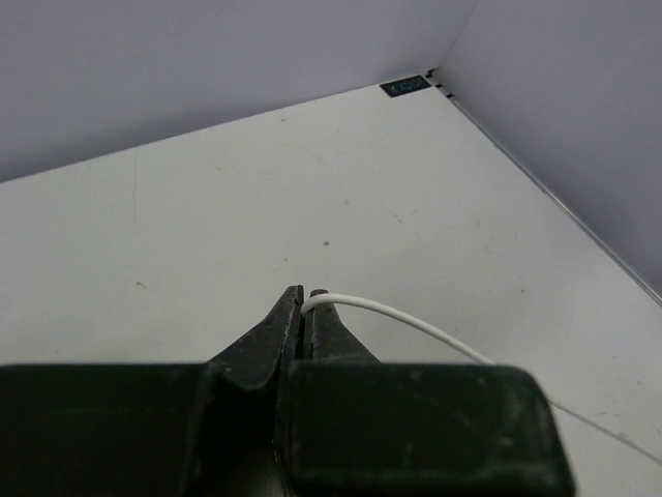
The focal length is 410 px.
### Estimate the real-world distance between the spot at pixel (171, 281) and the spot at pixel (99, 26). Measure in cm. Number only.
24.3

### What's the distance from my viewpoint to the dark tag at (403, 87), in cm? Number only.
70.3

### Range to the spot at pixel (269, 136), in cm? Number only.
55.3

